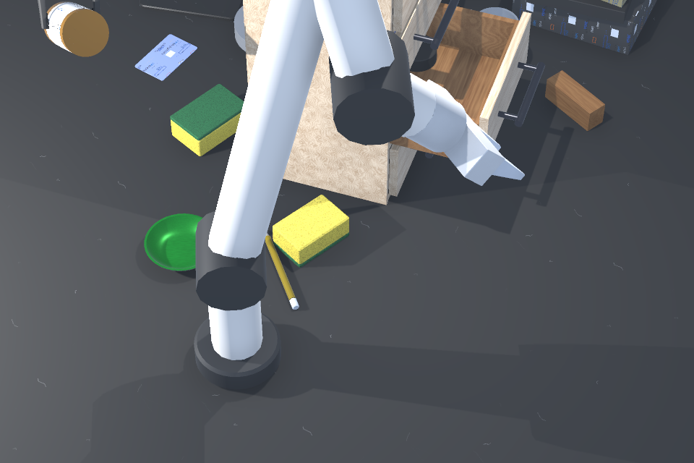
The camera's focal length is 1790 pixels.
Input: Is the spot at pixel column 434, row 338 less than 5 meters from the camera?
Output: yes
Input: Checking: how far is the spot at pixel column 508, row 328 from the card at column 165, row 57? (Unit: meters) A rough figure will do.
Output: 0.7 meters
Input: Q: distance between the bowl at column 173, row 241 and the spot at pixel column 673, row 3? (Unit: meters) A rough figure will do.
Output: 0.9 meters
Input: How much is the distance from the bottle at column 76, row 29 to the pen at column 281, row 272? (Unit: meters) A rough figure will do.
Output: 0.4 meters
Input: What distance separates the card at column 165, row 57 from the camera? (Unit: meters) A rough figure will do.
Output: 2.7 meters
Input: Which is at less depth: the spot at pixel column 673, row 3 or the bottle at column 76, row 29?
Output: the bottle at column 76, row 29
